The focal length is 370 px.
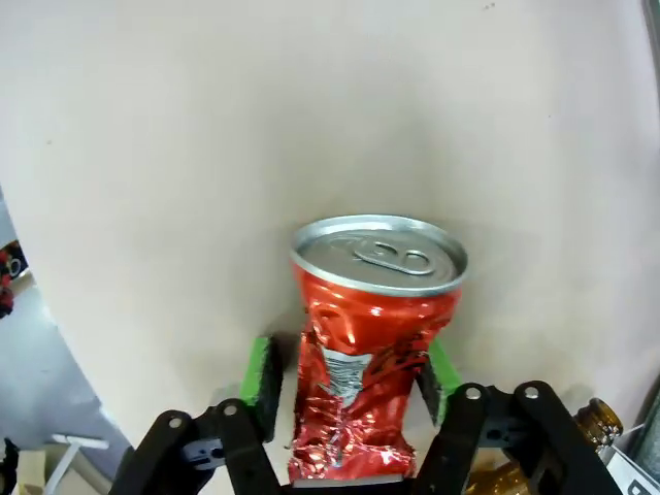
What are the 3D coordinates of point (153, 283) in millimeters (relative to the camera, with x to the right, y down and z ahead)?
(-74, 13, 145)

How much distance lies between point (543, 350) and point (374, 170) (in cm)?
11.1

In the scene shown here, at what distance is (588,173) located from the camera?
116 mm

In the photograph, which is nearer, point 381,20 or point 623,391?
point 381,20

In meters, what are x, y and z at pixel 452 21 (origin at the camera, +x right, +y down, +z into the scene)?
(0.040, -0.075, 0.101)

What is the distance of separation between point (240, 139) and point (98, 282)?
0.310 ft

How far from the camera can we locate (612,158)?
113mm

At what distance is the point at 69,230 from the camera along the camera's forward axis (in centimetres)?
13.8

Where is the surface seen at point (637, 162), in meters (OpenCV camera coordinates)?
(0.125, -0.037, 0.112)

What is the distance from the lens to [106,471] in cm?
176.2

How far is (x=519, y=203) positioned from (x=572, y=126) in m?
0.04

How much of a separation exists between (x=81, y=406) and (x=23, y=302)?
0.63 meters

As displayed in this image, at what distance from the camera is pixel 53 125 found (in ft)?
0.39

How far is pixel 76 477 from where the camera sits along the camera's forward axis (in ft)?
5.12

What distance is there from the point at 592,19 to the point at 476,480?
0.23m

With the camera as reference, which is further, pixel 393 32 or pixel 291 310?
pixel 291 310

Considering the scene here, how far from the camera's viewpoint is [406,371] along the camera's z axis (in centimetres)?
11.5

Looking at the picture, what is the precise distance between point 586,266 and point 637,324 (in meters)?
0.06

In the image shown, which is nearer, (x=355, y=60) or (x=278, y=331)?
(x=355, y=60)

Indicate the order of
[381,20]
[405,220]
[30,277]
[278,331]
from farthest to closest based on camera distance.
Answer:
[30,277] > [278,331] > [405,220] > [381,20]

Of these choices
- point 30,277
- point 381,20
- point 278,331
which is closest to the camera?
point 381,20

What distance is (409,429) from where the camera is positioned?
16.7 cm

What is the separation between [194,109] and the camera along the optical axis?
0.12 metres
